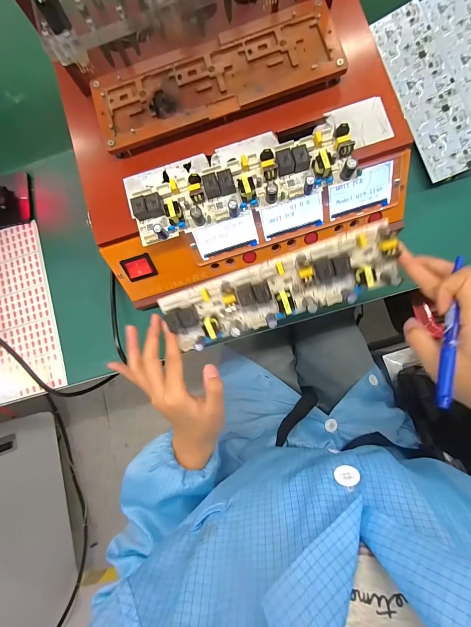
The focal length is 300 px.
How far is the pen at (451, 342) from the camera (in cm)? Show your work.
Edges: (457, 257), (442, 409)
Actual span parallel to the image plane ~ 12.4 cm
Apparent span = sqrt((457 - 442)**2 + (409 - 257)**2) = 153 px
Distance from the camera = focal length * actual span / apparent span = 300 * 12.4 / 153 = 24.3 cm
